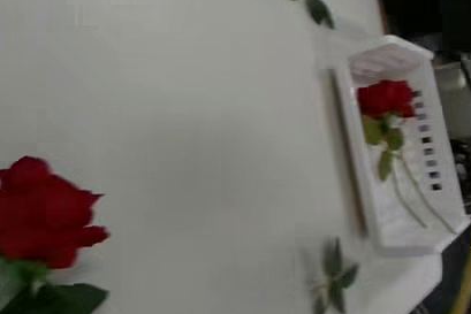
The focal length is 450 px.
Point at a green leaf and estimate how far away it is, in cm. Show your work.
Location: (373, 132)
Edge pixels: (370, 117), (376, 144)
Size in pixels = √((376 - 370)² + (144 - 117)²) = 28 px
Physical size ≈ 5.1 cm
Distance from the camera = focal length · physical size / size in pixels = 450 · 5.1 / 28 = 82.0 cm
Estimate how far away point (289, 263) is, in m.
0.588
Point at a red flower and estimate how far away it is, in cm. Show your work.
Location: (35, 212)
Edge pixels: (54, 175), (54, 267)
Size in pixels = 267 - 175 = 92 px
Physical size ≈ 5.9 cm
Distance from the camera = focal length · physical size / size in pixels = 450 · 5.9 / 92 = 28.9 cm
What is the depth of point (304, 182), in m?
0.661
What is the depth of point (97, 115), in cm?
40.8
